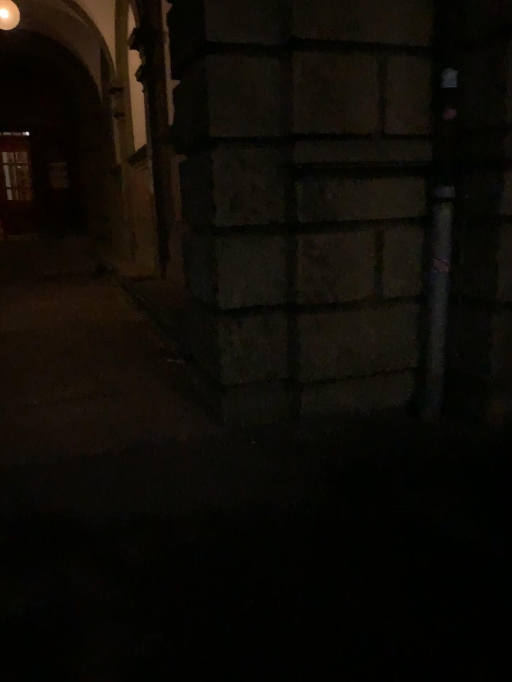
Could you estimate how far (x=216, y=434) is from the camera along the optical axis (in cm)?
364

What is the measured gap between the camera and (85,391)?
4430 mm

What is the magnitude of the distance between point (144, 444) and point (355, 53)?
105 inches

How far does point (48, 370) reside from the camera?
4.88 metres

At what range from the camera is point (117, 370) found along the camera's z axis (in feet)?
16.1

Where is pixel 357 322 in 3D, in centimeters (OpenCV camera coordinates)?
(67, -7, 371)

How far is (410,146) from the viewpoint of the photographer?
3555mm

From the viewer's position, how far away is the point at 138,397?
434 centimetres

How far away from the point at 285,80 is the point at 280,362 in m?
1.71

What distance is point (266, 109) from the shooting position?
3.38 metres

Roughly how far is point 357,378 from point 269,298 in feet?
2.68

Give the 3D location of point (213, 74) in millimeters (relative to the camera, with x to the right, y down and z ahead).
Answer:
(-238, -1483, 3260)

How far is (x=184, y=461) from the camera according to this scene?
331 cm

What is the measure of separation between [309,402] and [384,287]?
89 centimetres

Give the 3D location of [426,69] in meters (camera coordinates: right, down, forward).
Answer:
(1.04, -1.61, 3.46)

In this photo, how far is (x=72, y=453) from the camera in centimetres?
346
